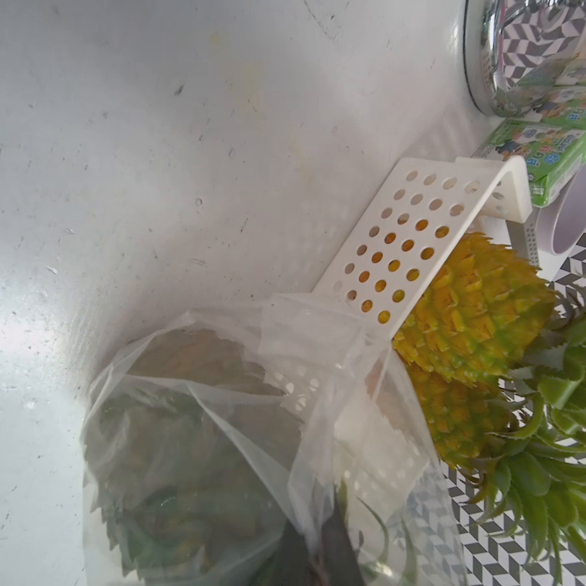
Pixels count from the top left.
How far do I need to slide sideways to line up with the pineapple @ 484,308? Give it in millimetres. Something like 116 millimetres to the right.
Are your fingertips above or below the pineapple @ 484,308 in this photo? In the photo, the fingertips are below the pineapple @ 484,308.
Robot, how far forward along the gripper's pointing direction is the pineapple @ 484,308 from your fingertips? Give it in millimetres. Roughly 114 millimetres ahead of the tips.
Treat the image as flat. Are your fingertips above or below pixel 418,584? In the image, the fingertips are above pixel 418,584.
